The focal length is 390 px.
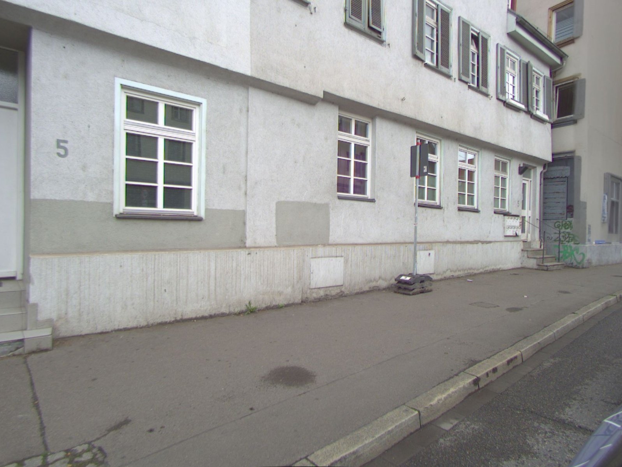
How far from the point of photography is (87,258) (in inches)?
177

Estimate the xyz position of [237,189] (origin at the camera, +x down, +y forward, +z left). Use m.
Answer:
(-0.66, 5.97, 1.14)

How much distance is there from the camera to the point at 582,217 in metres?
13.5

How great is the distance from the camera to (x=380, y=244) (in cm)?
796

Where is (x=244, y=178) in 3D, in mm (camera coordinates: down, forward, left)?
(-823, 6027, 1049)

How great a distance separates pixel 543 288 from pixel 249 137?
7092mm

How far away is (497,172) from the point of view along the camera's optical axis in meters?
11.8

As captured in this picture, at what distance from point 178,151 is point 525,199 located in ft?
41.1

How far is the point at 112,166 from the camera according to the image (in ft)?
15.8

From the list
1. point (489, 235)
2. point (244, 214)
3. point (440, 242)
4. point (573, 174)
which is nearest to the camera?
point (244, 214)

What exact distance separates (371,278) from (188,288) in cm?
383

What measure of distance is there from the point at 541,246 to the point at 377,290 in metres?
8.30

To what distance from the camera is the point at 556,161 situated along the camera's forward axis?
14.2 m

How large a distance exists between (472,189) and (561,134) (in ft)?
19.2

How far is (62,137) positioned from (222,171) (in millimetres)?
2057

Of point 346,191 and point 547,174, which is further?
point 547,174

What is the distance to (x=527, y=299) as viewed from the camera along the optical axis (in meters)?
7.33

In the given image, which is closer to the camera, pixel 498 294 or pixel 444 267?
pixel 498 294

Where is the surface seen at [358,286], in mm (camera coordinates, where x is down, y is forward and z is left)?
(997, 7558, -926)

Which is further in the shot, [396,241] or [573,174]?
[573,174]

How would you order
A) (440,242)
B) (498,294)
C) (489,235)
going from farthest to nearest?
(489,235) → (440,242) → (498,294)

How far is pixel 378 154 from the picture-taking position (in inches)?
315

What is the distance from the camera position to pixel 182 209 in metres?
5.51
